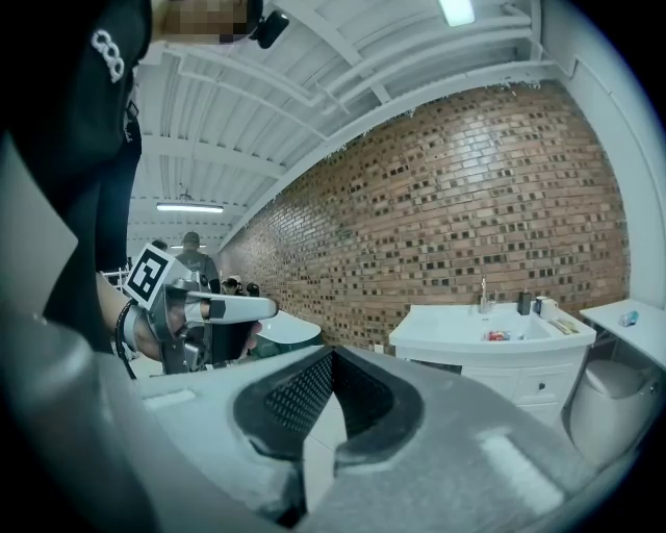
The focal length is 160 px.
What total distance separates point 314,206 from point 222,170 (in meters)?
1.834

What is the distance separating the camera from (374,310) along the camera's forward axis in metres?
1.364

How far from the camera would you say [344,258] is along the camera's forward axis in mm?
1541

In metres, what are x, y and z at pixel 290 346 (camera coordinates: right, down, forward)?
(-0.413, 0.795, 1.440)

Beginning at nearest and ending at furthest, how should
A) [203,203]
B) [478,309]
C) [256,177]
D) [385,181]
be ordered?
[478,309] < [385,181] < [256,177] < [203,203]

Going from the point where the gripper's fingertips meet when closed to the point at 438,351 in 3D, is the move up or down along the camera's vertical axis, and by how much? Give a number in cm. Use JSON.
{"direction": "down", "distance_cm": 35.2}

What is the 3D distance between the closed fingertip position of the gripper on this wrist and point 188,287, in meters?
0.169

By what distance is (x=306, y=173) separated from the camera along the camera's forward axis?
6.111ft

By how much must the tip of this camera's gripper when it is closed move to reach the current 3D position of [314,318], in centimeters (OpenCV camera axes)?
(-21.5, 59.7, 180.0)

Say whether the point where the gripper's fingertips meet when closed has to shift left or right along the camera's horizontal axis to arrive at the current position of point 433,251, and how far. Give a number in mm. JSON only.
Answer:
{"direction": "right", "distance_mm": 725}

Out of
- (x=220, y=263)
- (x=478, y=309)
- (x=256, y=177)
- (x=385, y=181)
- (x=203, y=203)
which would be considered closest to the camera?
(x=478, y=309)

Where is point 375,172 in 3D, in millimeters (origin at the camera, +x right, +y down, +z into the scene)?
(377, -831, 1260)

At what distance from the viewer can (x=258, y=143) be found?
1.701 metres

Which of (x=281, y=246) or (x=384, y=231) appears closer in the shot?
(x=384, y=231)

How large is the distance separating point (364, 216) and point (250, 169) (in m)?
1.910

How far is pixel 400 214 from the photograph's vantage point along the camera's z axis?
115.8 cm

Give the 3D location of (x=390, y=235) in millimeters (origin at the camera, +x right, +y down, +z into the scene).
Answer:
(469, -243, 1221)

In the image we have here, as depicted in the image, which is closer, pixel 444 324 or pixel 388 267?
pixel 444 324

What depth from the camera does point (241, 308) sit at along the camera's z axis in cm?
15.8

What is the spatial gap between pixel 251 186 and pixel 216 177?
68.8cm

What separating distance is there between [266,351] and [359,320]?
115.3cm

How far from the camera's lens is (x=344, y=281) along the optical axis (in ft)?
5.115

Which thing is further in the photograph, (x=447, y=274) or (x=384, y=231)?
(x=384, y=231)

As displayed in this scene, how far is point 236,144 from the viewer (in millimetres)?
1609

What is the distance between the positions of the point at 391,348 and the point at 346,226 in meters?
1.204

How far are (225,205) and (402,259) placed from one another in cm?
386.7

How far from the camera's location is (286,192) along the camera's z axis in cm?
216.7
